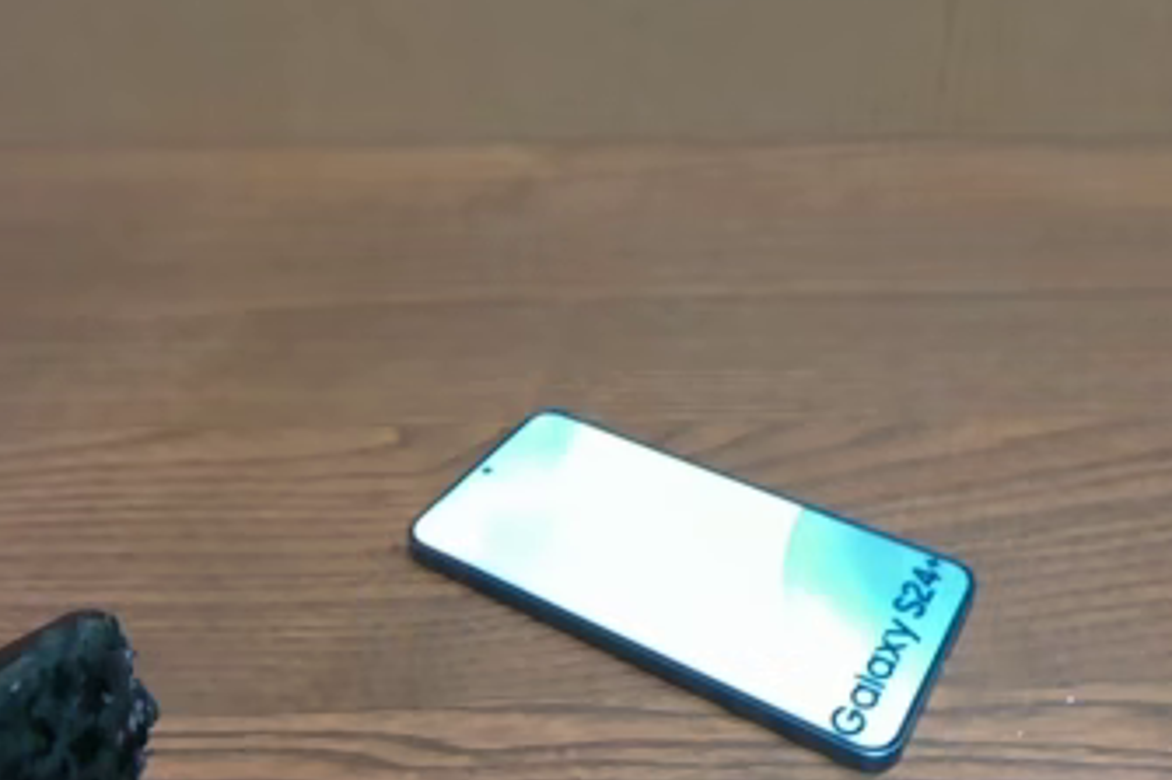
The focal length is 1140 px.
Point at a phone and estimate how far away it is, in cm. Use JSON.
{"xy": [757, 599], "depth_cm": 32.1}
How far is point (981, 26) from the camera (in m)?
0.606
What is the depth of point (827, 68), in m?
0.614
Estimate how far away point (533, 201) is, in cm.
56.0
